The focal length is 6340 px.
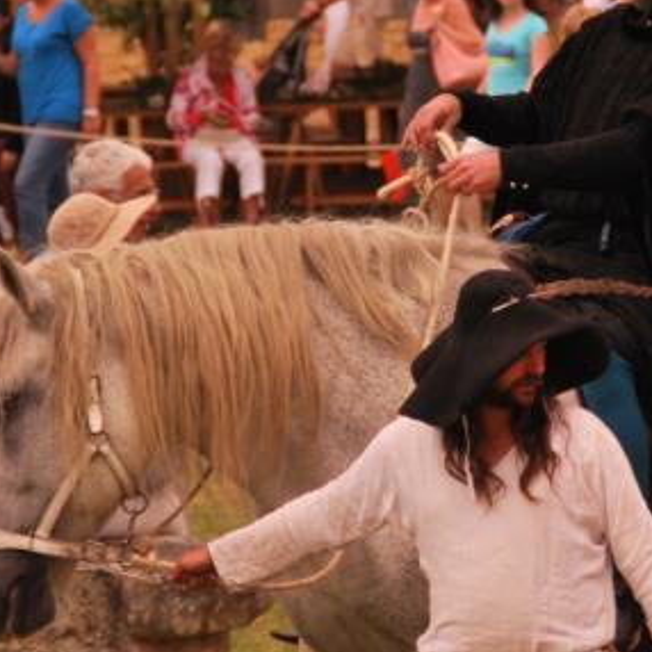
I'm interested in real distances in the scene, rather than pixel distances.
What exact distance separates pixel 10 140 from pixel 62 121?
360 cm

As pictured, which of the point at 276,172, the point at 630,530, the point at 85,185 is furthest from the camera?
the point at 276,172

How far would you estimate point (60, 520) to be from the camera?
12629 millimetres

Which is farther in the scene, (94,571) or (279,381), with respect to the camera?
(94,571)

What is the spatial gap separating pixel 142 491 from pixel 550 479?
4.52ft

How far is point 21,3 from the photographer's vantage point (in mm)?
38477

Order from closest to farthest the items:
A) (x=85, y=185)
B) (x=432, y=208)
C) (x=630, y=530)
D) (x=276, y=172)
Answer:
(x=630, y=530) < (x=432, y=208) < (x=85, y=185) < (x=276, y=172)

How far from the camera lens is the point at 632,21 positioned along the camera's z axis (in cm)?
1397

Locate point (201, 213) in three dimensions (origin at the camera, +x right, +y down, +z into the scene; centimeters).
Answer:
(-72, -66, 3692)

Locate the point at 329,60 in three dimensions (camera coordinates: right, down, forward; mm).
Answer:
(23, -1768, 42176)

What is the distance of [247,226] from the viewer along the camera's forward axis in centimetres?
1341

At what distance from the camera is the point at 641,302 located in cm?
1350

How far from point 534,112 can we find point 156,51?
29.2 meters

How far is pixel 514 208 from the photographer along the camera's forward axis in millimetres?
14332

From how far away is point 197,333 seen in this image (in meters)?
12.8

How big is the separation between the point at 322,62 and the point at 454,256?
1127 inches

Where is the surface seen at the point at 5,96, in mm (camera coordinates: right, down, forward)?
(-1911, -1367, 37826)

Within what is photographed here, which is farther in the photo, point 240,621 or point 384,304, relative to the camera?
point 240,621

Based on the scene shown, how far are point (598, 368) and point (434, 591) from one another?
521 millimetres

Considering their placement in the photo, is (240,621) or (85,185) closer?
(240,621)

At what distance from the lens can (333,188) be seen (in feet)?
137

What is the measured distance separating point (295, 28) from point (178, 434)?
29171 mm

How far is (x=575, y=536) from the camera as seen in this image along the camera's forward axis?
11.7 m
